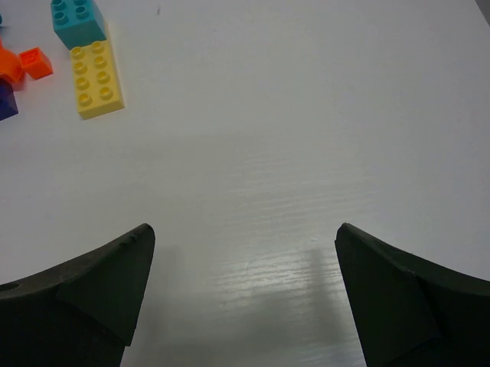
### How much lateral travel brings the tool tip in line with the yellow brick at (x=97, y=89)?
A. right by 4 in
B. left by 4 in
B.

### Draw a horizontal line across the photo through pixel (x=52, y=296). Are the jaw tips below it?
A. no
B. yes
A.

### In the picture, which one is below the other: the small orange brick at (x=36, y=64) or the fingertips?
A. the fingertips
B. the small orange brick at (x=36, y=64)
A.

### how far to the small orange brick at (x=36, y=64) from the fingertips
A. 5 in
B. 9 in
B.

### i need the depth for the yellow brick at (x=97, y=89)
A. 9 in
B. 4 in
A.

